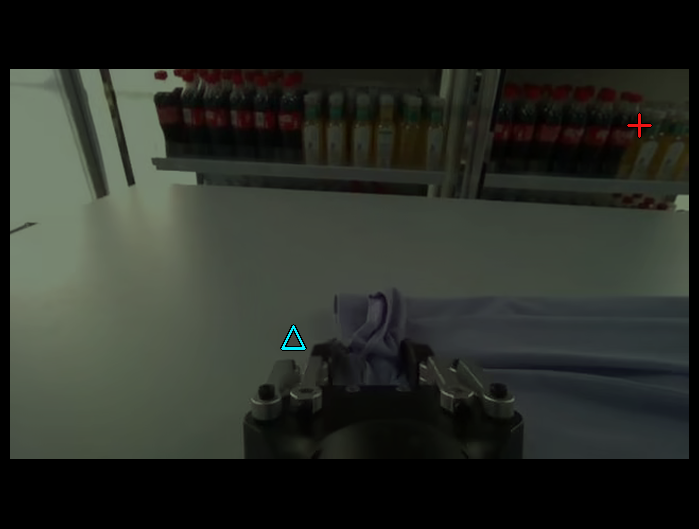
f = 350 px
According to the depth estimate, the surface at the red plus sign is 39.5 inches from the camera.
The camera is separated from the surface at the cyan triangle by 10.2 inches.
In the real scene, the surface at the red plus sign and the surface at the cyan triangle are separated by 49.0 inches, point to point.
